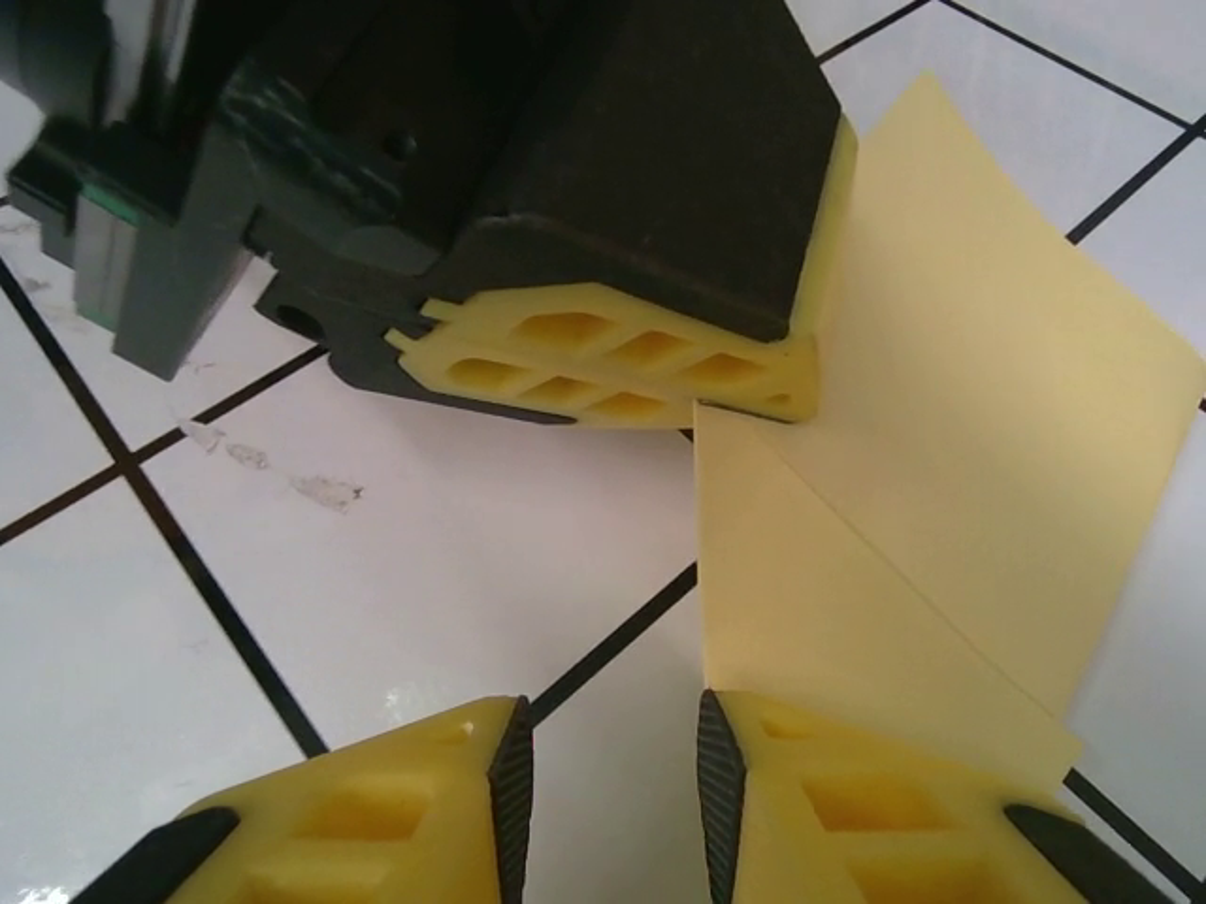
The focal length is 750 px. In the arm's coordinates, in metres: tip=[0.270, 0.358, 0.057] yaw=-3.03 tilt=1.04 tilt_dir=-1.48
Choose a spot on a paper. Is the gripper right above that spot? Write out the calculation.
Paper: at (982, 462)
Going straight down, the gripper lands at: (608, 795)
Error right in the image ≈ 0.085 m
Error up in the image ≈ 0.069 m
Image right, in the arm's axes = (cos(yaw), sin(yaw)) = (cos(-3.03), sin(-3.03)) = (-0.994, -0.111)
Image up, in the arm's axes = (-sin(yaw), cos(yaw)) = (0.111, -0.994)
Move = error right × image right + error up × image up = 0.085 × (-0.994, -0.111) + 0.069 × (0.111, -0.994) = (-0.077, -0.078) m
Goal = tip + move = (0.270, 0.358) + (-0.077, -0.078) = (0.193, 0.280) m
Distance to move = √((-0.077)² + (-0.078)²) = 0.110 m
Lined up (within 0.02 m)? 0.110 ≥ 0.02, so no
